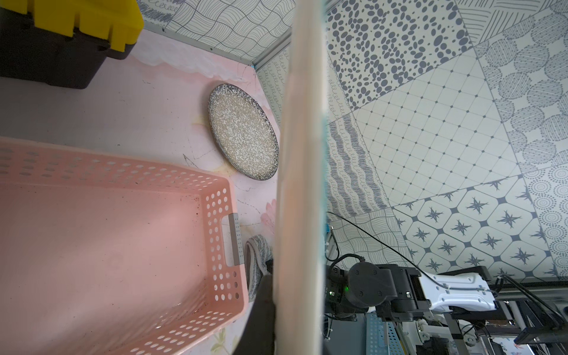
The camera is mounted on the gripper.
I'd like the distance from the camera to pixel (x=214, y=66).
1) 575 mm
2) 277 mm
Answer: 1
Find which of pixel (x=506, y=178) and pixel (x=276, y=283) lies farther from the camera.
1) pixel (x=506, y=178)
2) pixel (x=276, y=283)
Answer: 1
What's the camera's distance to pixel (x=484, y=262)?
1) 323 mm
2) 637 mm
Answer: 2
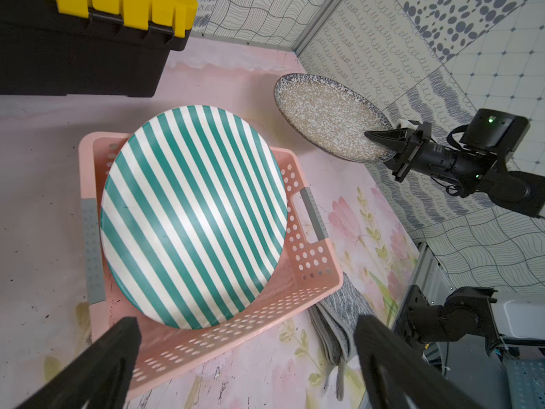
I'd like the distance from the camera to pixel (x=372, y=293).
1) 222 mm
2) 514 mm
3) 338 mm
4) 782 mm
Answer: 2
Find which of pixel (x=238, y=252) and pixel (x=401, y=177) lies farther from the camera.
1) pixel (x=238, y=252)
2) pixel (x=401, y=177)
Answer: 2
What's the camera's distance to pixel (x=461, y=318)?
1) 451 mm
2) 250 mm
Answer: 1
